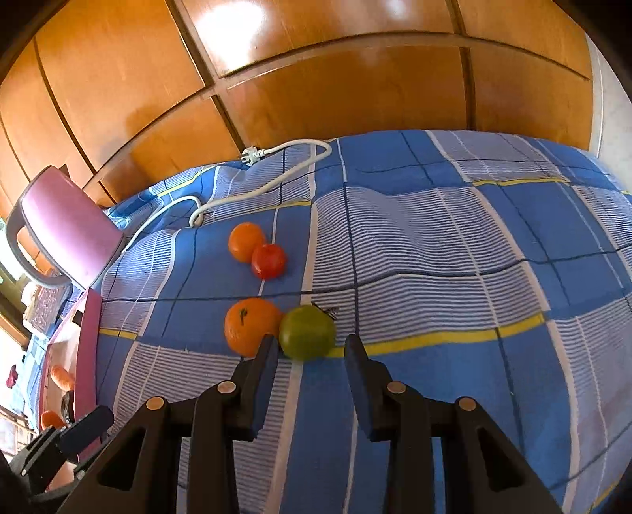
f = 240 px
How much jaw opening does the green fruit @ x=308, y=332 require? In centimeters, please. Roughly 3.2 centimeters.
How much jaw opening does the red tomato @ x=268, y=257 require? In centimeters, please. Roughly 2.8 centimeters.
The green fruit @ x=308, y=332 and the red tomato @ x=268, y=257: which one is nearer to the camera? The green fruit is nearer.
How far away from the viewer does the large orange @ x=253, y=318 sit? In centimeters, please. About 14.1 centimeters.
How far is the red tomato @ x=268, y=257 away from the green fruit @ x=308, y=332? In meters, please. They're about 0.079 meters apart.
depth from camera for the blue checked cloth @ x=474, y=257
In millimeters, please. 149 millimeters or so.
